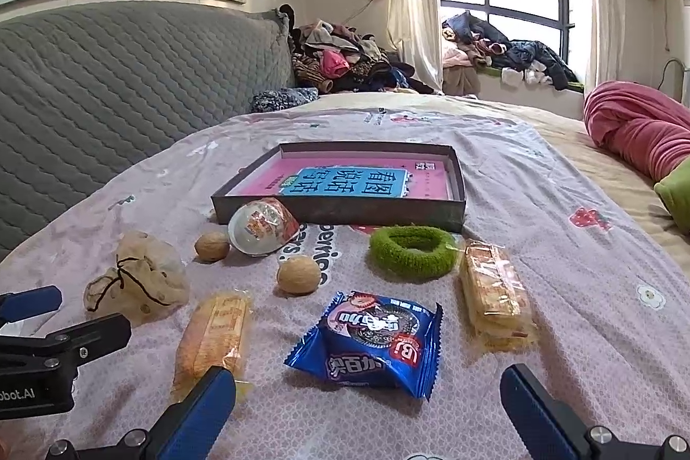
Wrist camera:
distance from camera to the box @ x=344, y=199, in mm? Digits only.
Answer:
332
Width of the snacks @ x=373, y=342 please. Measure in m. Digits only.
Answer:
0.07
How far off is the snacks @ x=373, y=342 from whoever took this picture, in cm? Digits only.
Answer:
17
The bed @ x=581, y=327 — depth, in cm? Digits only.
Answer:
20
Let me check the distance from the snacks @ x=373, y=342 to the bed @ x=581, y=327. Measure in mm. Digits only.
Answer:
157
